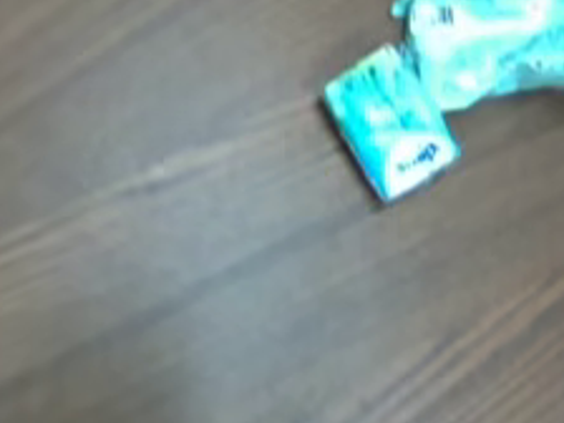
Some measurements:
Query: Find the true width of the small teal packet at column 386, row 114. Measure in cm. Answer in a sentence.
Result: To grasp the small teal packet at column 386, row 114, the gripper must open about 5.1 centimetres.
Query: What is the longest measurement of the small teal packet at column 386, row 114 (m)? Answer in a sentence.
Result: Along its longest axis, the small teal packet at column 386, row 114 measures 0.076 metres.
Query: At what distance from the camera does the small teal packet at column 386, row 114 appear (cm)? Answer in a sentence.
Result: Seen from the camera, the small teal packet at column 386, row 114 lies at a depth of 46.3 centimetres.
